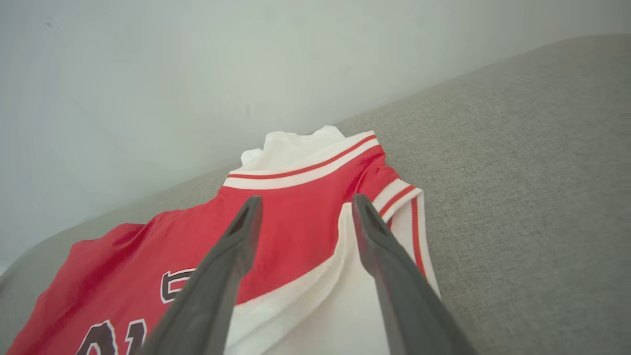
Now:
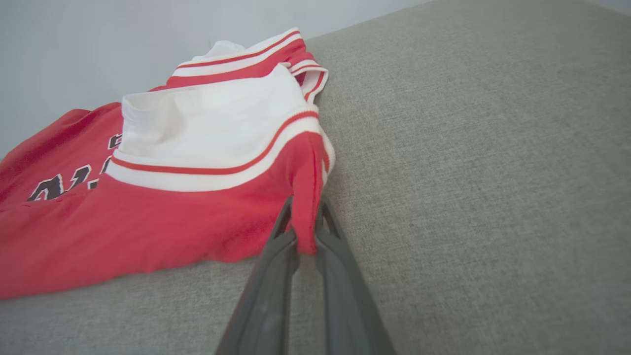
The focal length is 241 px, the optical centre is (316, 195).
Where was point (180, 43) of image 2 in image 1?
[222, 121]
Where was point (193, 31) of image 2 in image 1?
[235, 109]
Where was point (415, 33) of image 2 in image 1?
[532, 133]
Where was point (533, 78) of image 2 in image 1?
out of view
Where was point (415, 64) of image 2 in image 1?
[566, 204]
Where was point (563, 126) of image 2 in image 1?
out of view
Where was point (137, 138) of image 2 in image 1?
hidden
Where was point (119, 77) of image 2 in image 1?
[163, 157]
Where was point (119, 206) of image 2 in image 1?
out of view
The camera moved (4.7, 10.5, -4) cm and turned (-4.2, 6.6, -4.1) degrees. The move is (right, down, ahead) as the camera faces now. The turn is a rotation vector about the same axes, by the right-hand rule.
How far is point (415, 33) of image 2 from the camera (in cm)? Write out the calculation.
Match in image 1: (532, 133)
Lens distortion: too large to triangulate
Estimated depth ≈ 22.2 cm
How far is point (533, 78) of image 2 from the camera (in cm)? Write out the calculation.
Match in image 1: out of view, so can't triangulate
Estimated depth ≈ 14.3 cm
